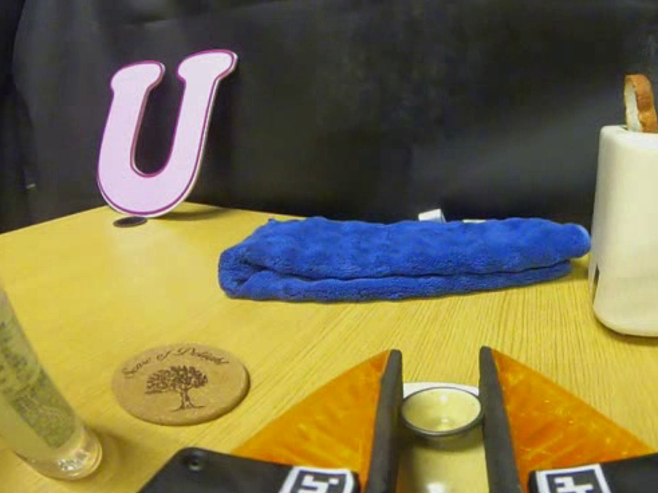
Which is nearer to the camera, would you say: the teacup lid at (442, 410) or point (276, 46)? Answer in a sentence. Between the teacup lid at (442, 410) and point (276, 46), the one closer to the camera is the teacup lid at (442, 410).
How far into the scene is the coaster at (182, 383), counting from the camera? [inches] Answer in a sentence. The distance between the lens and the coaster at (182, 383) is 10.2 in.
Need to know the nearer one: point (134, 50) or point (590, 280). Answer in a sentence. Looking at point (134, 50) and point (590, 280), what sits nearer the lens is point (590, 280).
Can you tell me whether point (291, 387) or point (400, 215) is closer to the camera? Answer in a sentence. Looking at point (291, 387) and point (400, 215), the camera sits closer to point (291, 387).
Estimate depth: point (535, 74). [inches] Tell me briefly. Point (535, 74) appears at a camera distance of 16.8 in.
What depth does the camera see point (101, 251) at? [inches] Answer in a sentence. From where the picture was taken, point (101, 251) is about 20.9 in away.
